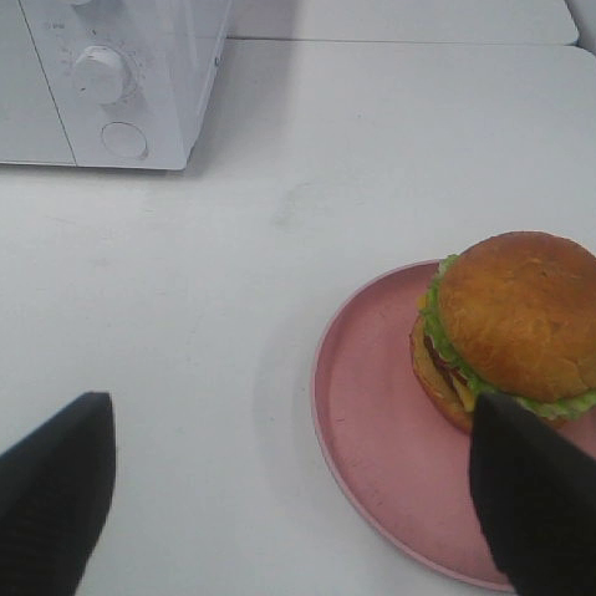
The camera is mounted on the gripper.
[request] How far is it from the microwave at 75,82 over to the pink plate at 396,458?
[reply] 334 mm
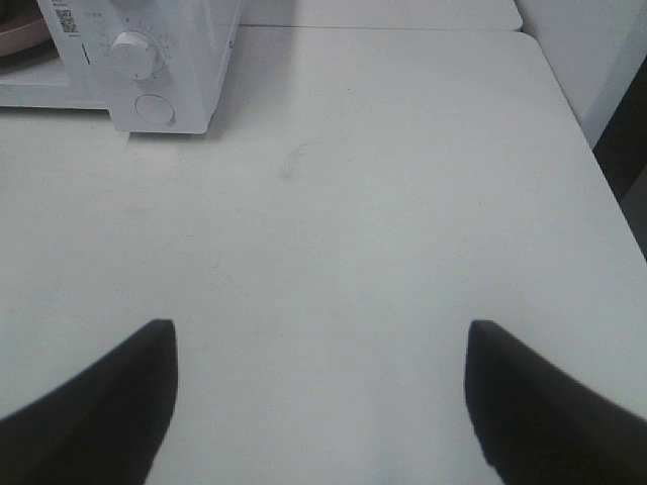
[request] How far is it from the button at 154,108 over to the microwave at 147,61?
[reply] 64 mm
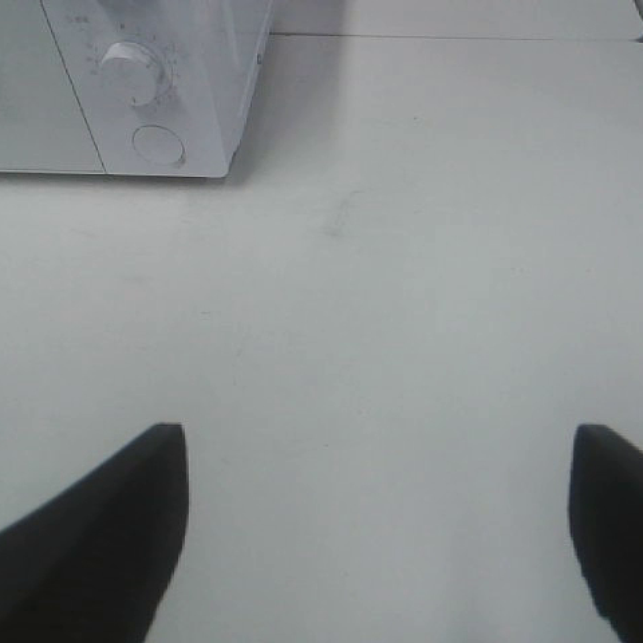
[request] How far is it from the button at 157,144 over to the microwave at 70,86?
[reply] 65 mm
